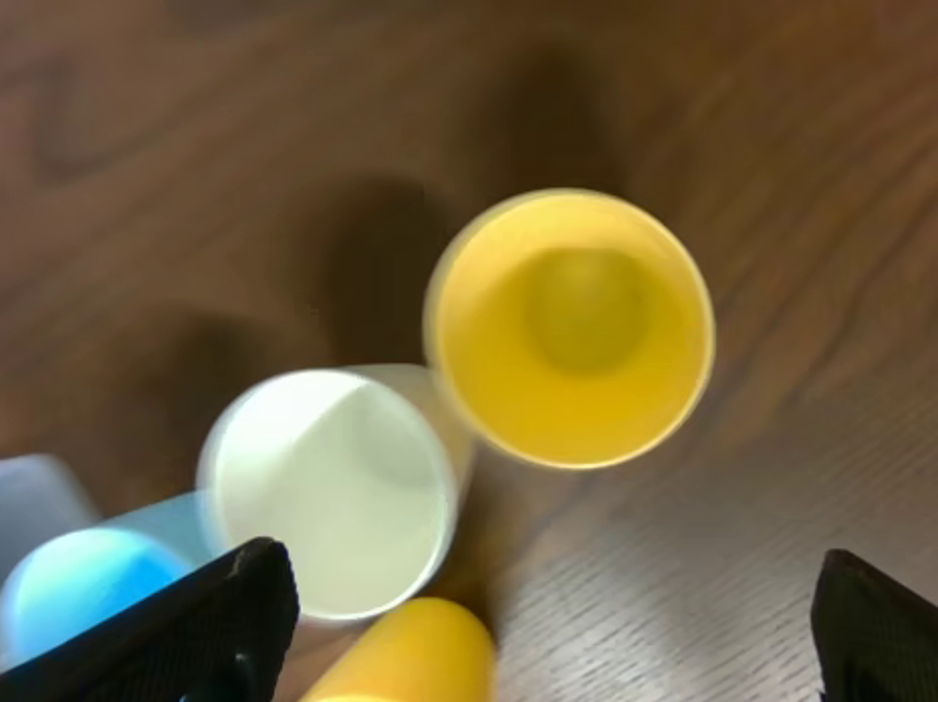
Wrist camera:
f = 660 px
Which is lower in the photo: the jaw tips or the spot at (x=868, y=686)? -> The spot at (x=868, y=686).
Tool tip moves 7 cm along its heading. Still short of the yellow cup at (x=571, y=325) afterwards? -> Yes.
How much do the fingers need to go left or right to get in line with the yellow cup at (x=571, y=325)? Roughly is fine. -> Right by 1 cm.
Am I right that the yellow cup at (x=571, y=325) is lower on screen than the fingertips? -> No.
